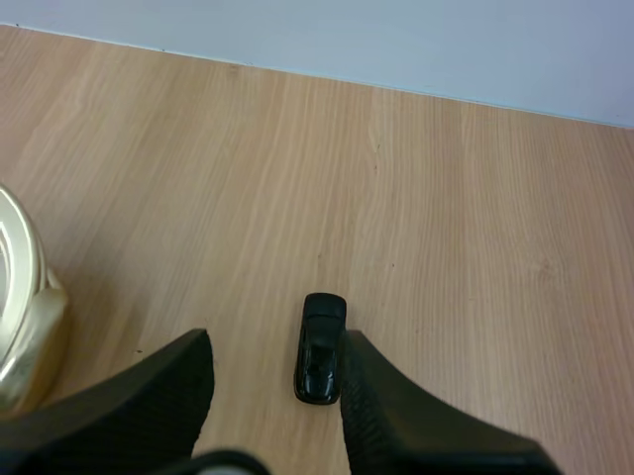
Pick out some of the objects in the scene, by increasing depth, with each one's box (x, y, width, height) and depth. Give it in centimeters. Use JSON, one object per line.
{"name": "gold metal container", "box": [0, 185, 68, 233], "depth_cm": 14.9}
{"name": "black toy car", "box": [294, 293, 53, 112], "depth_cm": 21.7}

